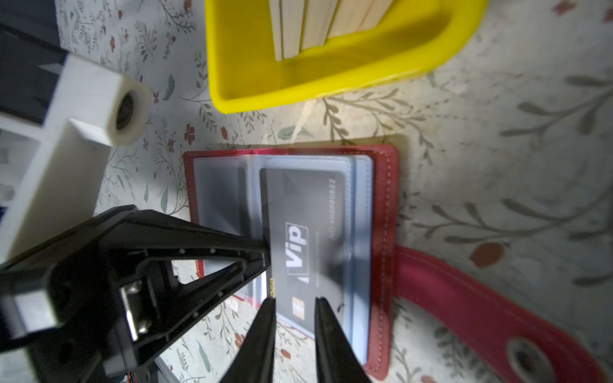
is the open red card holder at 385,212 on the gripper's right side Yes
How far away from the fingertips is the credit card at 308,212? 41 millimetres
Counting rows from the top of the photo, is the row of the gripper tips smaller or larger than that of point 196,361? Smaller
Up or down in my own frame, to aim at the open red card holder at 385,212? Up
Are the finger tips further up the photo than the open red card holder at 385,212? No
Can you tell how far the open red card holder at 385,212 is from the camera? 93 millimetres
